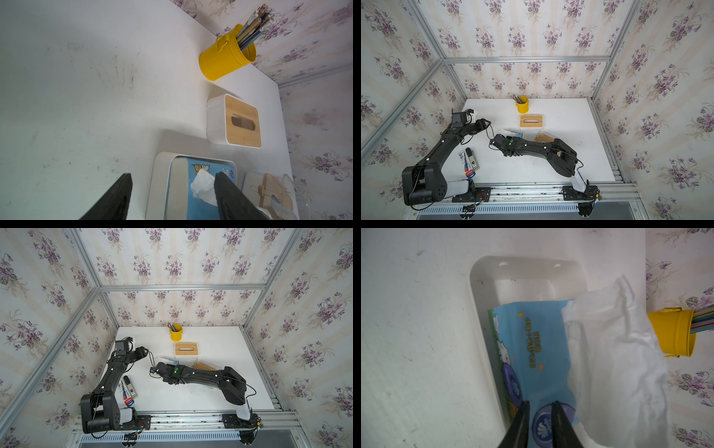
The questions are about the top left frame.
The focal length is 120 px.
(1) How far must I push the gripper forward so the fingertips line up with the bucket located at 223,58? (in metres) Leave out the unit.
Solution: 0.265
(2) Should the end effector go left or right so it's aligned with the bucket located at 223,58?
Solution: right
